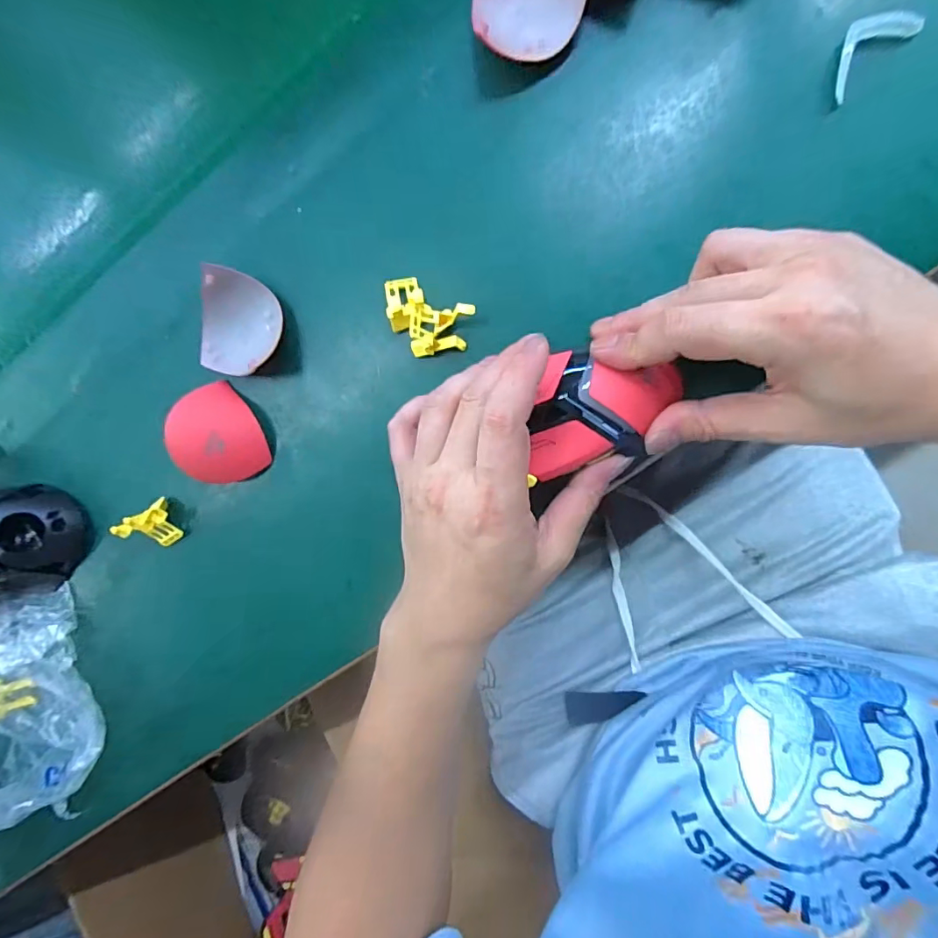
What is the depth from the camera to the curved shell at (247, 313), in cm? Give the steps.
Opposite edges: (235, 269), (235, 377)
Real size across the view: about 6.5 cm
Size in pixels = 377 - 269 = 108 px
Focal length: about 510 px
Depth = focal length * real size / size in pixels = 510 * 6.5 / 108 = 30.7 cm
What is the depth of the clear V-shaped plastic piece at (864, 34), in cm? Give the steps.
Opposite edges: (833, 101), (924, 18)
Real size across the view: about 6.1 cm
Size in pixels = sqrt((924 - 833)^2 + (101 - 18)^2) = 123 px
Depth = focal length * real size / size in pixels = 510 * 6.1 / 123 = 25.3 cm
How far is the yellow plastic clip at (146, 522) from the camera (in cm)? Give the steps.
Opposite edges: (110, 534), (168, 501)
Real size across the view: about 4.3 cm
Size in pixels = sqrt((168 - 110)^2 + (534 - 501)^2) = 67 px
Depth = focal length * real size / size in pixels = 510 * 4.3 / 67 = 32.7 cm
